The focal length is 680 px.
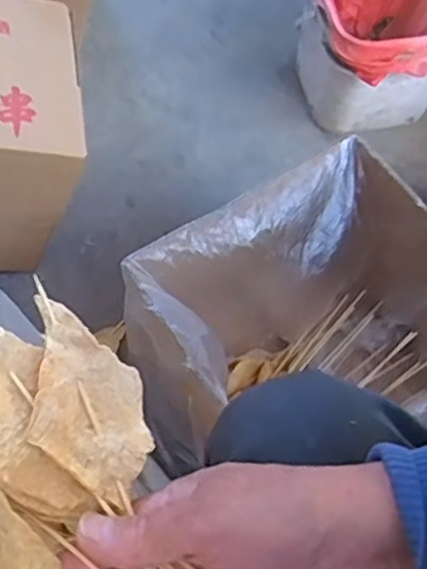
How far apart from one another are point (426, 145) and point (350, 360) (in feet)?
1.285

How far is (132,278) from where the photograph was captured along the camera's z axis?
0.650 meters

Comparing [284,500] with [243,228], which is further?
[243,228]

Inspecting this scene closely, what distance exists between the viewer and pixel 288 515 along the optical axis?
11.43 inches

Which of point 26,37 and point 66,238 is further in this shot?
point 66,238

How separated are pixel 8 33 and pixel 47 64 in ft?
0.181

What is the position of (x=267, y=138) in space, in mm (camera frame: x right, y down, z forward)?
(81, -224, 1040)

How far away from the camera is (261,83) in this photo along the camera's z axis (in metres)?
1.083

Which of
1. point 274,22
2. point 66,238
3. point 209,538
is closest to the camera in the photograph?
point 209,538

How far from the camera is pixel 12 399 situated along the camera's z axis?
12.68 inches

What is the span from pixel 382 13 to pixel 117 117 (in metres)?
0.434

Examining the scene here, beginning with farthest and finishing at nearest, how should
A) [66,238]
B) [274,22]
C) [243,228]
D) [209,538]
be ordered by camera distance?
[274,22]
[66,238]
[243,228]
[209,538]

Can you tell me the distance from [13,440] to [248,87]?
2.862ft

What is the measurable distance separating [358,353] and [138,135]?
0.460 m

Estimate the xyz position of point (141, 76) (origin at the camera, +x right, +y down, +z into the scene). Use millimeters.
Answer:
(-118, -341, 1089)

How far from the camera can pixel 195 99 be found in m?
1.067

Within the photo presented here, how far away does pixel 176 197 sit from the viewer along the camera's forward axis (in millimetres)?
978

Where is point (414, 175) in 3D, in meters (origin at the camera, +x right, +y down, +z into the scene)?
(0.288, -0.159, 0.999)

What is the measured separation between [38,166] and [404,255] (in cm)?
40.7

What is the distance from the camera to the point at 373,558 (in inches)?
11.64

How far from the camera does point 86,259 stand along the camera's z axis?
90.1 cm

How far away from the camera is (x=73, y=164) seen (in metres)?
0.711

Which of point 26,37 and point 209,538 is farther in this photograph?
point 26,37
